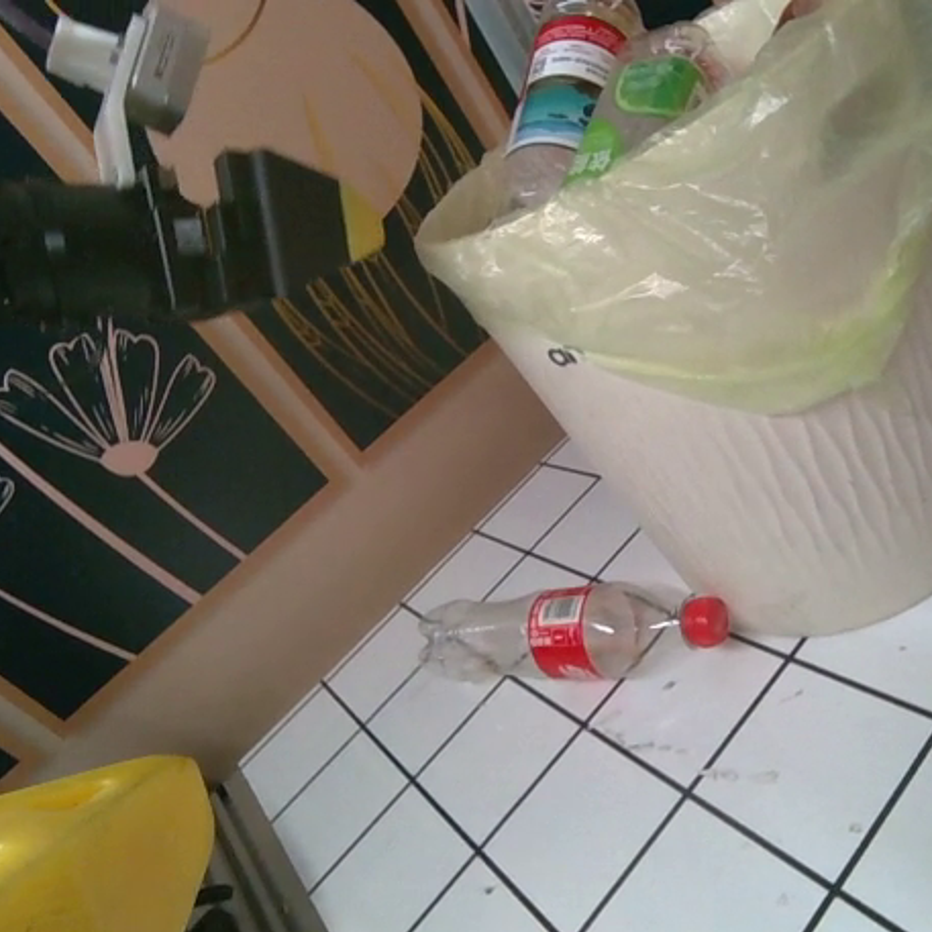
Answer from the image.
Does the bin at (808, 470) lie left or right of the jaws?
right
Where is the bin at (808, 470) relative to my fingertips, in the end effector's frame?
4.2 inches to the right, 3.6 inches down and 11.4 inches forward
